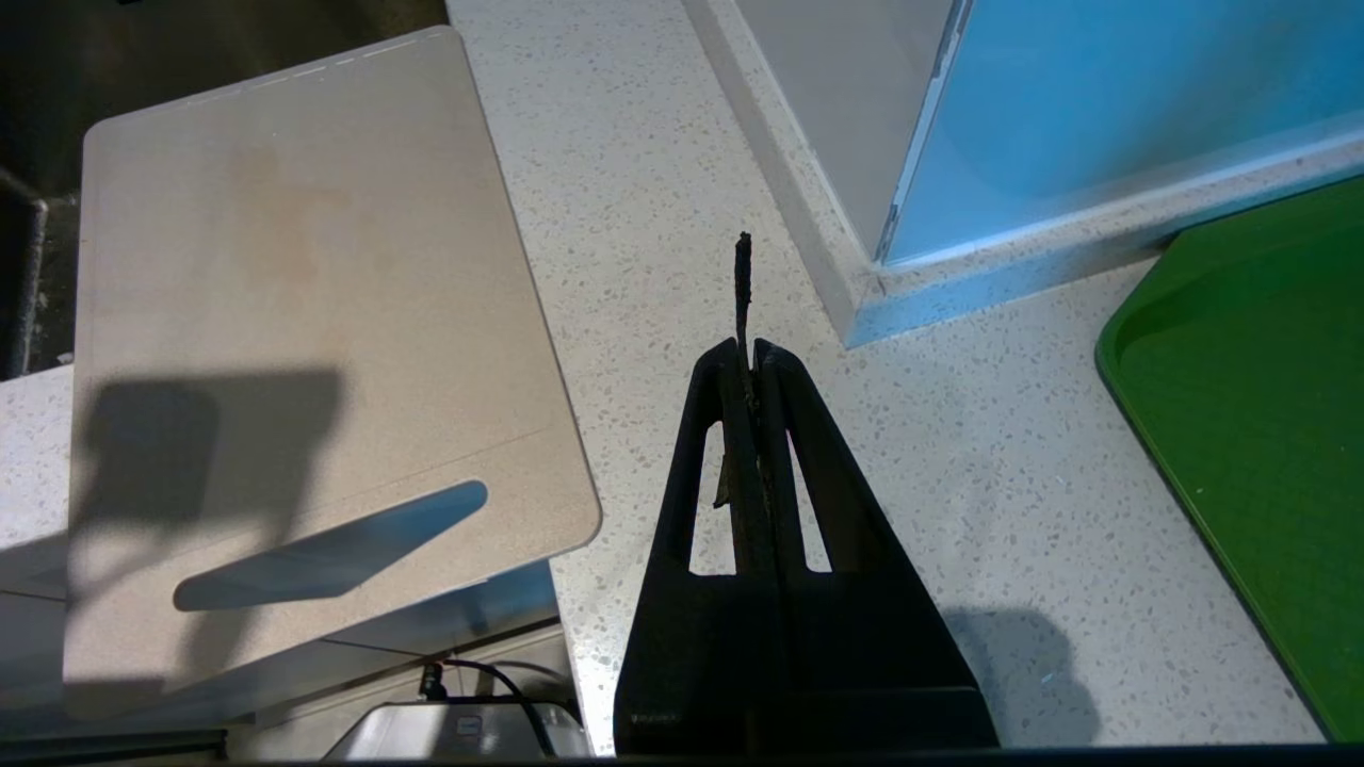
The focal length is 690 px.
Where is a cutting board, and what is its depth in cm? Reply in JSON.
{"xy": [298, 319], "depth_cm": 39.4}
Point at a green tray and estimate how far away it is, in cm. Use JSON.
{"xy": [1257, 426], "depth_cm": 33.3}
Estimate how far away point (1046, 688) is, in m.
0.29
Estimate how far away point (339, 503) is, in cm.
34.8
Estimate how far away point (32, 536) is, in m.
0.35
